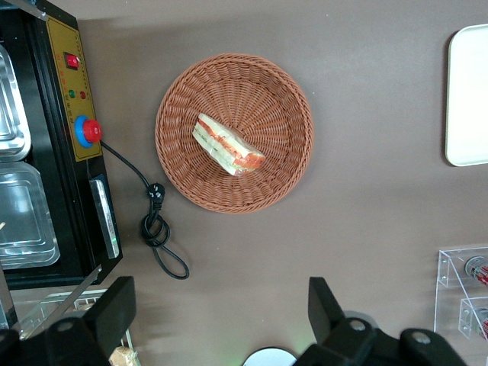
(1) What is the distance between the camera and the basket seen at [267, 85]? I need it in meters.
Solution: Approx. 0.553 meters
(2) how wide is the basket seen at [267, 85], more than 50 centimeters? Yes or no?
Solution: No
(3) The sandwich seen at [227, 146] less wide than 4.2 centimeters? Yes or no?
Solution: No
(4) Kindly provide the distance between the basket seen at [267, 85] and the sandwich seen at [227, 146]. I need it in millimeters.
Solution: Approx. 151 millimeters
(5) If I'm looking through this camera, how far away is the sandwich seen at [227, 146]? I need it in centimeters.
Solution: Approx. 50.0 centimeters
